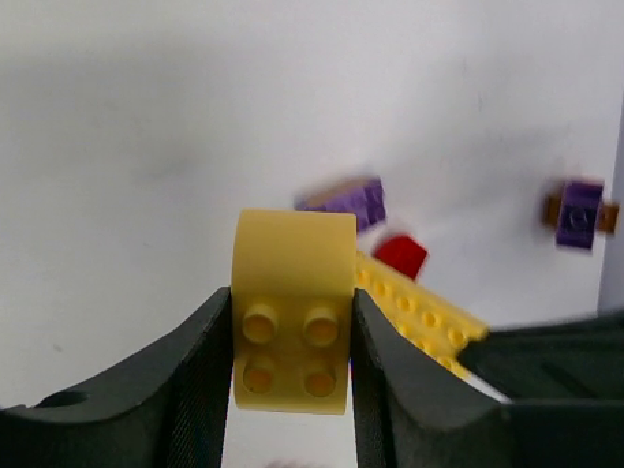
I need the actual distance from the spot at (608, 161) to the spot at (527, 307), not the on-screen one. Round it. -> It comes to 19 cm.
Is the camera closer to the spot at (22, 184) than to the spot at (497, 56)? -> yes
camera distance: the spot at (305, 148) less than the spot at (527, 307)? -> yes
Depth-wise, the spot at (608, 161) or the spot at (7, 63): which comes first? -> The nearer one is the spot at (7, 63).
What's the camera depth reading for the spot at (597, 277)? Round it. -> 63 cm.
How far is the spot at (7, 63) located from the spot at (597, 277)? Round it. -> I'd say 63 cm.
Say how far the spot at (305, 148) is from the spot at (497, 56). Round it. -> Best guess: 20 cm.
